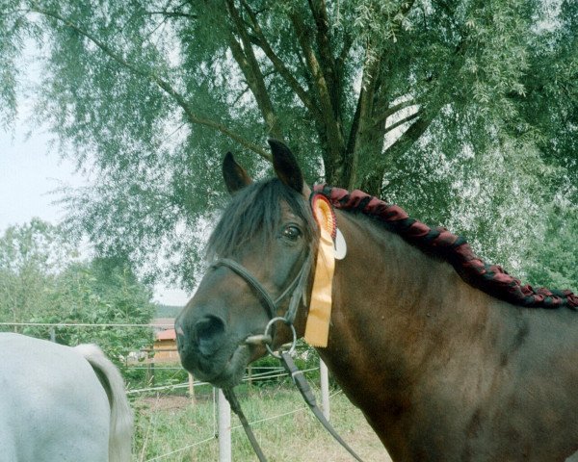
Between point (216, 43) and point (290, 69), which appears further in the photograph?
point (290, 69)

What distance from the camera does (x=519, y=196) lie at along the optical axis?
9031 millimetres

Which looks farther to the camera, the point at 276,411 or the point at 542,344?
the point at 276,411

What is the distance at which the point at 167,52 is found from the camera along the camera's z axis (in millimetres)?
11227

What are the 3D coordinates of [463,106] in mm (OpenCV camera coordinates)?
(2630, -1877, 8477)

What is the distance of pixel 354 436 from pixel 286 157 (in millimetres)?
6509

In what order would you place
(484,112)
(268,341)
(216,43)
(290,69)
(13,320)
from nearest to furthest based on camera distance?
(268,341), (13,320), (484,112), (216,43), (290,69)

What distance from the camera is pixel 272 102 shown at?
12.4m

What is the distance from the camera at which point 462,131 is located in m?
9.61

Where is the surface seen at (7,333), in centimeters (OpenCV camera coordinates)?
(-122, 44, 244)

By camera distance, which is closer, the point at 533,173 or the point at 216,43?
the point at 533,173

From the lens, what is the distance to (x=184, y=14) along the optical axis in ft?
38.1

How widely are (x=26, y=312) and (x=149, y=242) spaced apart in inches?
244

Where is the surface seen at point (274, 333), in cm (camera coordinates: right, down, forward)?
(-5, 37, 205)

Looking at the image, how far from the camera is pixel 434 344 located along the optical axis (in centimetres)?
225

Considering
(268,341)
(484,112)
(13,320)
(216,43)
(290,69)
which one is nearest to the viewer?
(268,341)

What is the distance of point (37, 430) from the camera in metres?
2.23

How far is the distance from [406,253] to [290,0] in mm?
7256

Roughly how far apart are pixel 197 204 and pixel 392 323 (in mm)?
9964

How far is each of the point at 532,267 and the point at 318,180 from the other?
4.49 m

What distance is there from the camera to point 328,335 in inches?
85.9

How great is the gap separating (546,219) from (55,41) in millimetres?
9588

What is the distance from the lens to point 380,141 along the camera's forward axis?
10.6m
